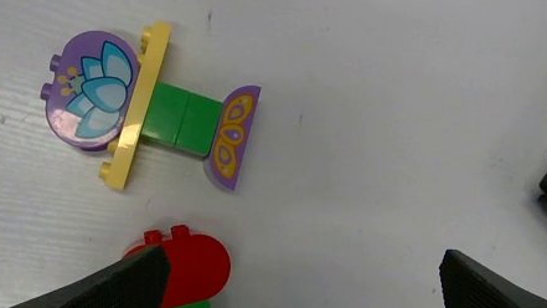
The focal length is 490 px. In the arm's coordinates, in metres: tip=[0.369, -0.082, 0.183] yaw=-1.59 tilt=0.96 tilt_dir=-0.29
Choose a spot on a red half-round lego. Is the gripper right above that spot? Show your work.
Red half-round lego: at (200, 258)
Spot straight below the gripper: (216, 233)
Error right in the picture ≈ -0.014 m
Error up in the picture ≈ -0.013 m
Picture right, in the arm's axes = (cos(yaw), sin(yaw)) = (cos(-1.59), sin(-1.59)) = (-0.019, -1.000)
Picture up, in the arm's axes = (-sin(yaw), cos(yaw)) = (1.000, -0.019)
Move = error right × picture right + error up × picture up = -0.014 × (-0.019, -1.000) + (-0.013) × (1.000, -0.019) = (-0.013, 0.014) m
Target = tip + move = (0.369, -0.082) + (-0.013, 0.014) = (0.356, -0.068) m
Length of the move = √((-0.013)² + 0.014²) = 0.019 m
Lined up (within 0.02 m)? 0.019 < 0.02, so yes
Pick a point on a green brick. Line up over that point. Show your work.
Green brick: at (202, 112)
Spot straight below the gripper: (216, 233)
Error right in the picture ≈ -0.013 m
Error up in the picture ≈ 0.070 m
Picture right, in the arm's axes = (cos(yaw), sin(yaw)) = (cos(-1.59), sin(-1.59)) = (-0.019, -1.000)
Picture up, in the arm's axes = (-sin(yaw), cos(yaw)) = (1.000, -0.019)
Move = error right × picture right + error up × picture up = -0.013 × (-0.019, -1.000) + 0.070 × (1.000, -0.019) = (0.070, 0.012) m
Target = tip + move = (0.369, -0.082) + (0.070, 0.012) = (0.439, -0.070) m
Length of the move = √(0.070² + 0.012²) = 0.071 m
Lined up before the move (within 0.02 m)? 0.071 ≥ 0.02, so no
